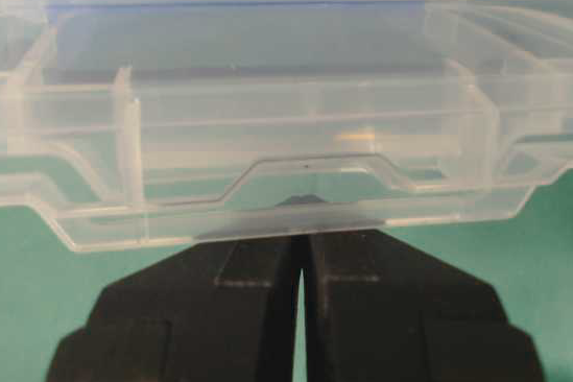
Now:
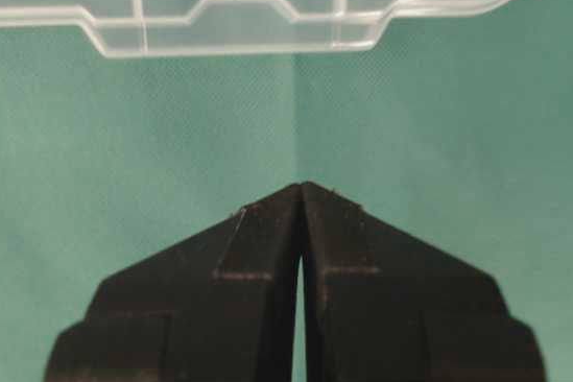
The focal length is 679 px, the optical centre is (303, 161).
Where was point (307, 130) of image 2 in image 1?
out of view
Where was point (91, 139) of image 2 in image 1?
out of view
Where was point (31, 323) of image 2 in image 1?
out of view
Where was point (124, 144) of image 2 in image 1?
out of view
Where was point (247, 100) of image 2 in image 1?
out of view
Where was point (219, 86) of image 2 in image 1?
out of view
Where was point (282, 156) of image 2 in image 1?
out of view
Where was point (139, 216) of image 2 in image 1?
out of view
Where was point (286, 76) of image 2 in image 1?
out of view
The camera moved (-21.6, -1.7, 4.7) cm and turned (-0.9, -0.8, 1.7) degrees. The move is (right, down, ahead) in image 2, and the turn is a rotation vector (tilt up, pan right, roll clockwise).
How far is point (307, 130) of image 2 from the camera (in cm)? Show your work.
In image 1: out of view, so can't triangulate
Depth by eye ≈ 24.3 cm
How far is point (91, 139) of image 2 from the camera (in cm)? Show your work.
In image 1: out of view, so can't triangulate
Depth by eye ≈ 23.5 cm
